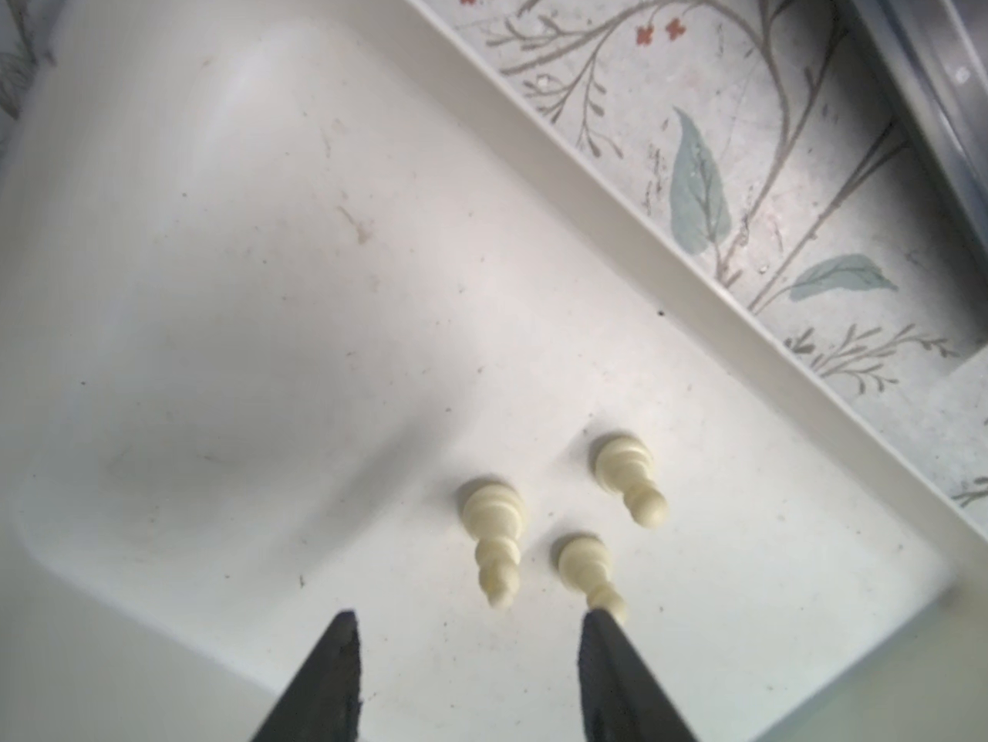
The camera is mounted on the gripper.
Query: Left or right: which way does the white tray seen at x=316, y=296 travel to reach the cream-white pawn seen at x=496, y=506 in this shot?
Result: right
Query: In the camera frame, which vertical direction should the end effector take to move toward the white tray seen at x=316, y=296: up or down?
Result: up
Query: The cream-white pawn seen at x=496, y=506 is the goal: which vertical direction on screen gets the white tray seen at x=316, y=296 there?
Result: down
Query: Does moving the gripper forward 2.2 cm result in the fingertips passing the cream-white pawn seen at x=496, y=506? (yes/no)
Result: no
